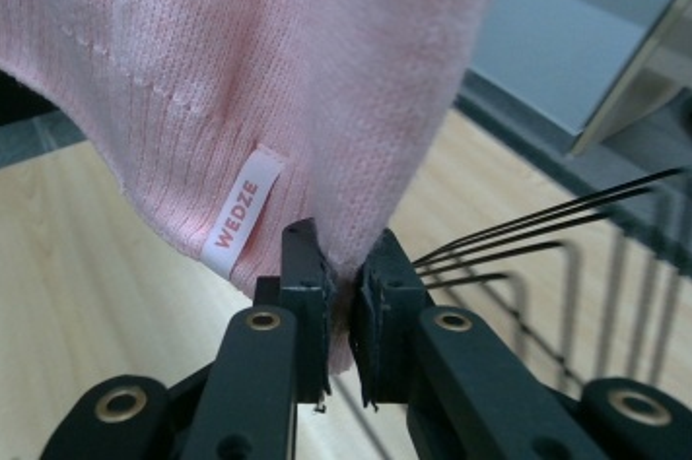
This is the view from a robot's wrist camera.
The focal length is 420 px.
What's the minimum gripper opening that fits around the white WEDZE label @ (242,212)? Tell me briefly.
roughly 12 millimetres
